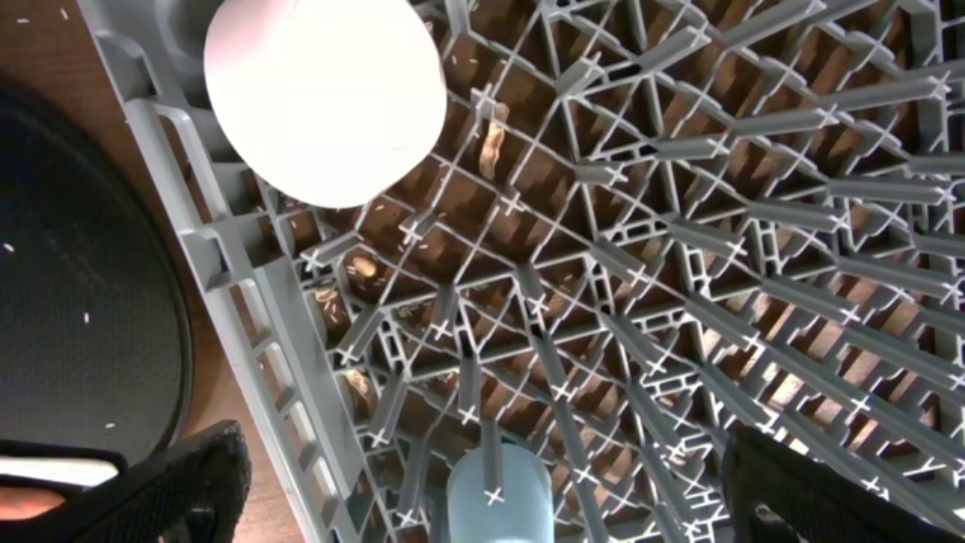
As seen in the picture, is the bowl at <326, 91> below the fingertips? no
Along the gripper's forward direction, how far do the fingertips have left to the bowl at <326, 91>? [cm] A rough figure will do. 15 cm
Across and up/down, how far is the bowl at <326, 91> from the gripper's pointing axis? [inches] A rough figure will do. 3 in to the left and 2 in up
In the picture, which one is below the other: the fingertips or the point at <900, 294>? the fingertips
